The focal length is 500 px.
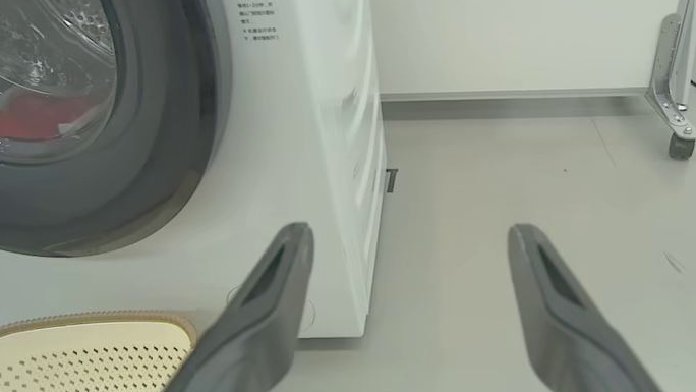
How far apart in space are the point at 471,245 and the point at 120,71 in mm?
513

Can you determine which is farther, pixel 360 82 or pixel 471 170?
pixel 471 170

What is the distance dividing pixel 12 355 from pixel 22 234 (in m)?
0.152

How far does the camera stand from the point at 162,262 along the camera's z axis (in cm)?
55.1

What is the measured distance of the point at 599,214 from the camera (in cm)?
75.0

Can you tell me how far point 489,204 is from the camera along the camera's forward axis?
80.8cm

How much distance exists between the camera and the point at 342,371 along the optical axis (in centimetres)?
57.8

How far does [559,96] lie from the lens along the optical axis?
988 mm

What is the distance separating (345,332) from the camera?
0.590 meters

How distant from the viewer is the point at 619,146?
903 mm

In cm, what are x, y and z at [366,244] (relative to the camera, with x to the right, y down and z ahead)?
(2.4, 6.2, 63.0)

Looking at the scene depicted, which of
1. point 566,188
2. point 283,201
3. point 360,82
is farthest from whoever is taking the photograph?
point 566,188

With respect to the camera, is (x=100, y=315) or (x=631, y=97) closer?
(x=100, y=315)

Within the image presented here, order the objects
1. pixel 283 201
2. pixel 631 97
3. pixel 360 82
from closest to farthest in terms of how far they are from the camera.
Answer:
1. pixel 283 201
2. pixel 360 82
3. pixel 631 97

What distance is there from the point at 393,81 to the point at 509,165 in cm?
29.2

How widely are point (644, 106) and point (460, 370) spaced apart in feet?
2.576

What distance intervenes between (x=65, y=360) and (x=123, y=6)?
15.45 inches

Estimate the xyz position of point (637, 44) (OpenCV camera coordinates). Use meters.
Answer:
(0.553, -0.292, 0.921)

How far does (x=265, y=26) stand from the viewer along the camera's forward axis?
1.298ft

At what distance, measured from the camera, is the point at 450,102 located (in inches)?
44.38

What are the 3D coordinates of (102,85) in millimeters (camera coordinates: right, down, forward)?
(-228, -103, 489)

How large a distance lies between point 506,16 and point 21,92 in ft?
2.529

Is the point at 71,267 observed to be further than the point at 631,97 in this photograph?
No
